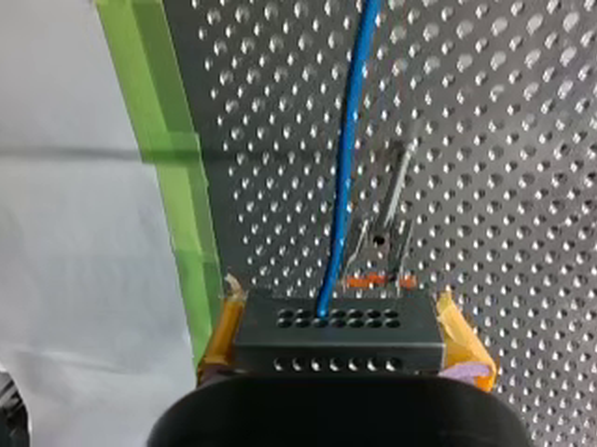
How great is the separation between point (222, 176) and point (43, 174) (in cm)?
16.4

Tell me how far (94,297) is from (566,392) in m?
0.429

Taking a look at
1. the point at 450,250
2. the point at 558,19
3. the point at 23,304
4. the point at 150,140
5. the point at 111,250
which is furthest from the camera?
the point at 23,304

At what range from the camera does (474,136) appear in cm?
36.6

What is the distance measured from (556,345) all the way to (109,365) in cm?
43.2

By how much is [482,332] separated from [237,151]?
0.237m

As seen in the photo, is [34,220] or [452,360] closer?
[452,360]

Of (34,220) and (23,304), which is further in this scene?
(23,304)

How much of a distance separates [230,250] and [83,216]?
0.137 meters

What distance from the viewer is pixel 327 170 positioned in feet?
1.334

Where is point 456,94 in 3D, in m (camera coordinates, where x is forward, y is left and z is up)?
(0.357, -0.101, 0.083)

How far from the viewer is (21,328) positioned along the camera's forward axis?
0.610 m

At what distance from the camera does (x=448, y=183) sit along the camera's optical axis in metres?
0.386

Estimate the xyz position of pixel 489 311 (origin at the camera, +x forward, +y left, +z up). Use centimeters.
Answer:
(42.6, -14.8, -6.8)

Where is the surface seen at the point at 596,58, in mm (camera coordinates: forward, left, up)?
(326, -175, 97)

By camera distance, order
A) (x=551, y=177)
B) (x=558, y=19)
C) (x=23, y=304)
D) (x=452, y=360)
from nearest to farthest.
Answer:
(x=452, y=360)
(x=558, y=19)
(x=551, y=177)
(x=23, y=304)

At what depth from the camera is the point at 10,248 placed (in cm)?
54.7

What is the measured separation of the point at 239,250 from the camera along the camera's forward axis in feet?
1.516

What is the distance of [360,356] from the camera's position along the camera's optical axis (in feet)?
0.353

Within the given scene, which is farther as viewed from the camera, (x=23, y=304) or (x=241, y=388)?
(x=23, y=304)

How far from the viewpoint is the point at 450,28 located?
0.340 meters

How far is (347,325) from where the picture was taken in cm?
11.3

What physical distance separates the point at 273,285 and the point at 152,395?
218 millimetres
